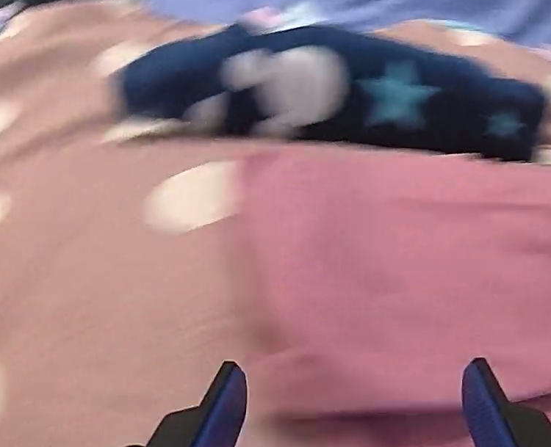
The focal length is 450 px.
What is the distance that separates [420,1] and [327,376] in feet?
2.854

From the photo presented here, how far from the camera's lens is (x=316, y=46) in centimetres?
35.3

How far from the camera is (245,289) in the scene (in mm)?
209

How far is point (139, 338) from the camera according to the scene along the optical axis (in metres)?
0.188

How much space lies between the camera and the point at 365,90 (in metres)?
0.350

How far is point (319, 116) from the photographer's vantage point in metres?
0.362

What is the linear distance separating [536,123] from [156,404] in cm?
36.6

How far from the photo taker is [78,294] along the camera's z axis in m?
0.212

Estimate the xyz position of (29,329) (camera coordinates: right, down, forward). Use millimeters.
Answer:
(-123, 48, 194)

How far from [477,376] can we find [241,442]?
0.292 feet

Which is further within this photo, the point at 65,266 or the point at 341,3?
the point at 341,3

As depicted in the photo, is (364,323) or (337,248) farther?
(337,248)

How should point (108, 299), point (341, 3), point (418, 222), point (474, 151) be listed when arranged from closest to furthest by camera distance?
point (108, 299), point (418, 222), point (474, 151), point (341, 3)

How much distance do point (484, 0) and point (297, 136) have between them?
70.4cm

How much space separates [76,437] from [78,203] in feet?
0.552

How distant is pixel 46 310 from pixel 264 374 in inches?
4.71

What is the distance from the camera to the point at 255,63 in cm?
35.1

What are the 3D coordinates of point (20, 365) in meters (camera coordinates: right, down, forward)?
(-0.120, 0.061, 0.177)

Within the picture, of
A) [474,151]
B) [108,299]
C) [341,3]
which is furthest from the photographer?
[341,3]

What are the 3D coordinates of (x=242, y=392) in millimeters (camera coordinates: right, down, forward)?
(-10, 44, 112)

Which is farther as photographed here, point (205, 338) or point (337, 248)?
point (337, 248)

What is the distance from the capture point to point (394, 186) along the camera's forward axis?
0.267 m

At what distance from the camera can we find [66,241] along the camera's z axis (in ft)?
0.811
